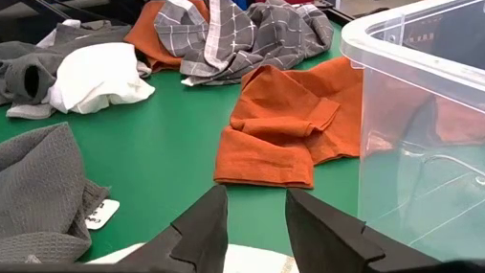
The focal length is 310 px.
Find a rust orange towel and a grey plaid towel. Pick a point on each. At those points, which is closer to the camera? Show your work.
Rust orange towel: at (294, 129), depth ≈ 33.0 cm
Grey plaid towel: at (275, 34), depth ≈ 48.3 cm
Depths: 33.0 < 48.3
Closer to the camera: rust orange towel
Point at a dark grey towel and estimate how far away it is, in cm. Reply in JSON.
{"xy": [9, 76], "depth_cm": 44.4}
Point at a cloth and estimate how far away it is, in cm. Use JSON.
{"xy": [11, 197], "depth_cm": 25.3}
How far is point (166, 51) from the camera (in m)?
0.531
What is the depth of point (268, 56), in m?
0.477
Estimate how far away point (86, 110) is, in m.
0.440
